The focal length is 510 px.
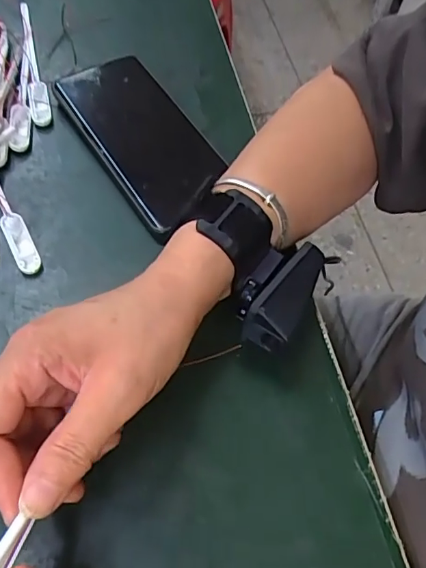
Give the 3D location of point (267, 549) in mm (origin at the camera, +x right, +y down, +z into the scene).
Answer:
(27, 134, 252)

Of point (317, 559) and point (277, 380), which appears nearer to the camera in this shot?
point (317, 559)

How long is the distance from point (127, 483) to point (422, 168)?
0.255 m

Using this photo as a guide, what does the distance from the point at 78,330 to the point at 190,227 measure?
0.084 m

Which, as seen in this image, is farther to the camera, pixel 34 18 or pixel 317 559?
pixel 34 18

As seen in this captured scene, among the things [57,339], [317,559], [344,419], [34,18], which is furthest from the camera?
[34,18]

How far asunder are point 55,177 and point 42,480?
225 millimetres

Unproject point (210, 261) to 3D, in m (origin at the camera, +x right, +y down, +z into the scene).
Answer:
(-0.001, -0.011, 0.255)

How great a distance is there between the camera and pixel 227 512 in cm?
25.9

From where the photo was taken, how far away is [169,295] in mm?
241

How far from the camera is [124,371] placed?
213 millimetres

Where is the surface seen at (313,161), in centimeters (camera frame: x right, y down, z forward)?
(6.1, -7.5, 31.4)

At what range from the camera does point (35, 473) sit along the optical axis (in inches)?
8.04

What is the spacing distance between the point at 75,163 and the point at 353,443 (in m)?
0.264

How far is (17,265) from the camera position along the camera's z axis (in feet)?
1.040

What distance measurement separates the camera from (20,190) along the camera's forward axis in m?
0.349

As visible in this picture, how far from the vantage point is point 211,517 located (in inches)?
10.11

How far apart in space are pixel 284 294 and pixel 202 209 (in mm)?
65

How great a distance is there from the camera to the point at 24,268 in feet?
1.036

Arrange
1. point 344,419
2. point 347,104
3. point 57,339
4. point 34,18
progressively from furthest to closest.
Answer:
point 34,18 > point 347,104 > point 344,419 > point 57,339

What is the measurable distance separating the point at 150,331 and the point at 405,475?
217mm

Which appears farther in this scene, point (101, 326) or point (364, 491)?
point (364, 491)

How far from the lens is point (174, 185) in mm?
346
